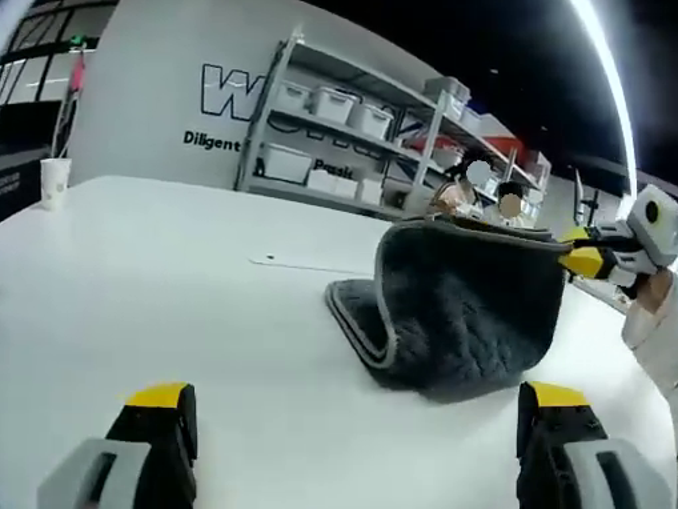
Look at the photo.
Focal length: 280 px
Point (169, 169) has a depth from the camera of 209.3 cm.
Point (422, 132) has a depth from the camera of 303.1 cm.
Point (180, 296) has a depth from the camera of 22.9 cm.
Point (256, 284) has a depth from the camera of 30.0 cm.
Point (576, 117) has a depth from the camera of 245.0 cm.
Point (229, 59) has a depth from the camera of 194.0 cm.
